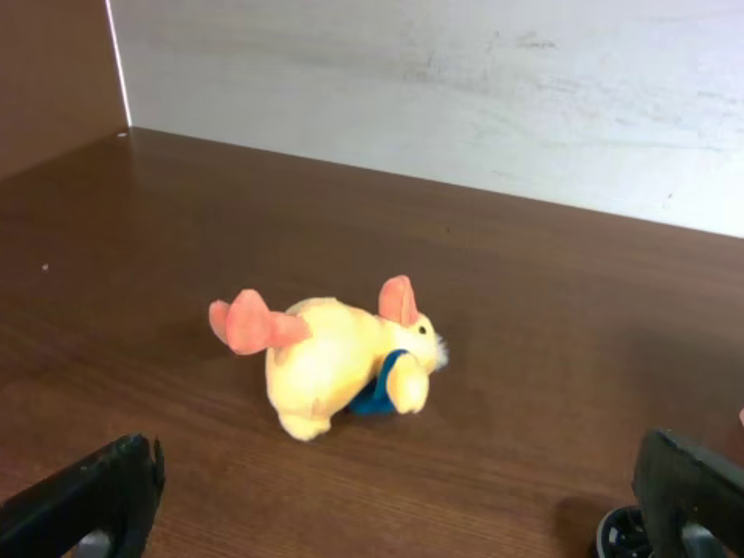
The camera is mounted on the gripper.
Cam-frame gripper up/down to face the small black round cap at [620, 532] = down
hand lateral shift for the small black round cap at [620, 532] = 104 mm to the right
the yellow plush duck at [330, 365] along-axis distance ahead of gripper = 153 mm
gripper advance to level with the small black round cap at [620, 532] = 91 mm
the yellow plush duck at [330, 365] L/R of the fingertips = left
